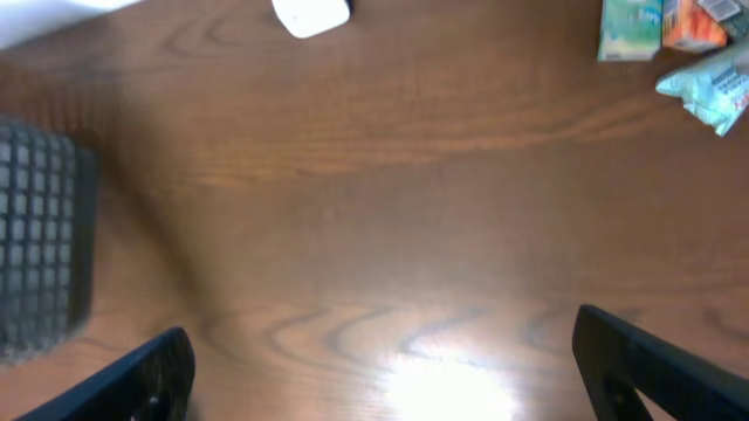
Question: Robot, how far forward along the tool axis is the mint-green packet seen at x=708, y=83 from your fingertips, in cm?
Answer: ~30.2 centimeters

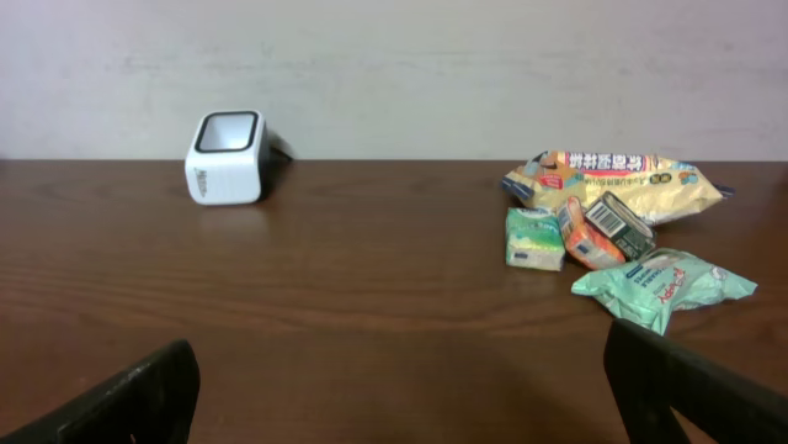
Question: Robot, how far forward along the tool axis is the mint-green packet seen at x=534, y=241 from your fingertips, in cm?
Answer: ~26.9 centimeters

